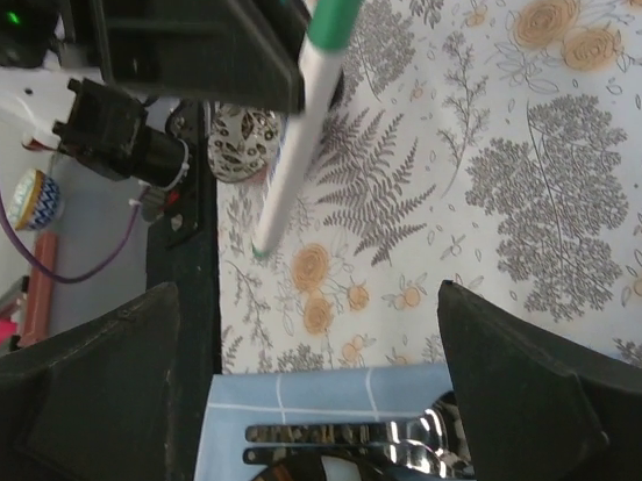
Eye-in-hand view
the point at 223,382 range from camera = 15.1 in
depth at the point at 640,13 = 10.1 in
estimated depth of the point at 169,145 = 20.2 in
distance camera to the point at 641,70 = 9.7 in
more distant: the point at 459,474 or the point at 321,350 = The point at 321,350
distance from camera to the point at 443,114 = 12.8 in
